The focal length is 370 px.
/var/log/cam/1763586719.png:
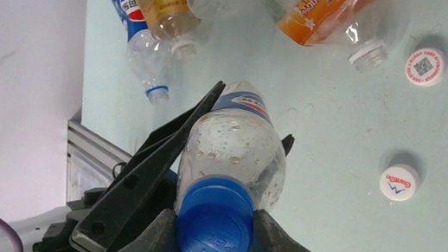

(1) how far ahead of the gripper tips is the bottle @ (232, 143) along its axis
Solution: 1.5 in
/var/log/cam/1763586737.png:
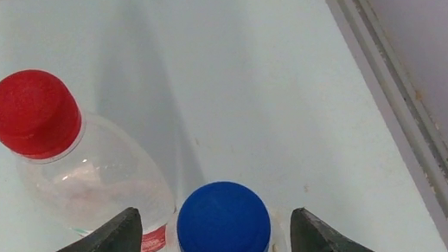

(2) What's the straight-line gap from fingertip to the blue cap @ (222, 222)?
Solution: 1.2 in
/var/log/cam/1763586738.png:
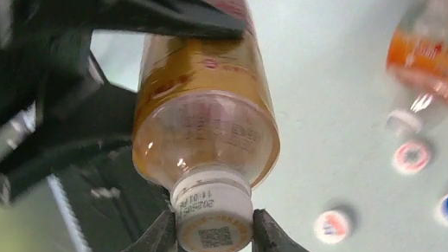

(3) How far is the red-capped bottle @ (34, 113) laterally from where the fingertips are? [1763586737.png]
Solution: Left by 2.5 in
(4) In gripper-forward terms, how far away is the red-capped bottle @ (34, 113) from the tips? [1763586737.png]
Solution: 0.8 in
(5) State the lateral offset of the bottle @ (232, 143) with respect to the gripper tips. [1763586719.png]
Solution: Right by 0.3 in
